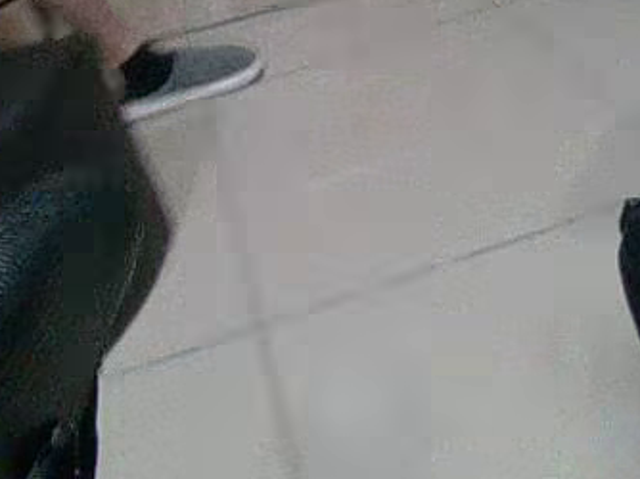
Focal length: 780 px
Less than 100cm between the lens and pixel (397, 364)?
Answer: Yes
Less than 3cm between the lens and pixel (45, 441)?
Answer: No
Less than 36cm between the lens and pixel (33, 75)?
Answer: No
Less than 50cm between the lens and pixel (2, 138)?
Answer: No
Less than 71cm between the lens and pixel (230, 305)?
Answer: No
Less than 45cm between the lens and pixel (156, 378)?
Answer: No
